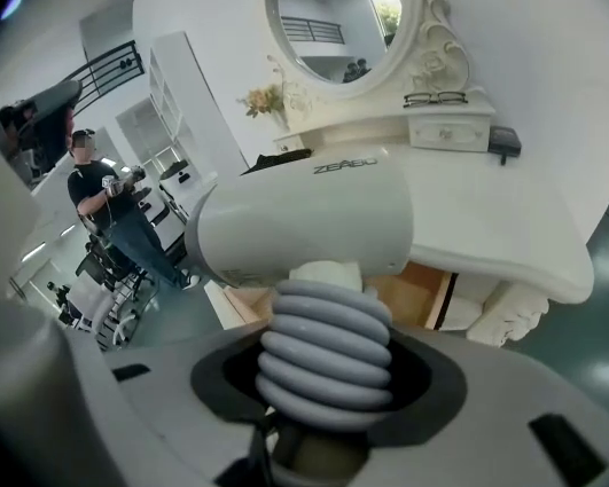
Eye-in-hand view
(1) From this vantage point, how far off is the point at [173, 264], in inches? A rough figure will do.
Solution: It's about 99 in away.
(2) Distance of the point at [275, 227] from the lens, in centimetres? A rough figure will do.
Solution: Somewhere near 9 cm.
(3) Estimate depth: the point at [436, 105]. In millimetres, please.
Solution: 237 mm or so.
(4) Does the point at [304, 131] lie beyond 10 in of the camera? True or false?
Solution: True
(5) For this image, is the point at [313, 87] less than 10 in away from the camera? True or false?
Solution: False
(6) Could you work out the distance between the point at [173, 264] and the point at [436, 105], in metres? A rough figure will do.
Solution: Around 3.37 m.
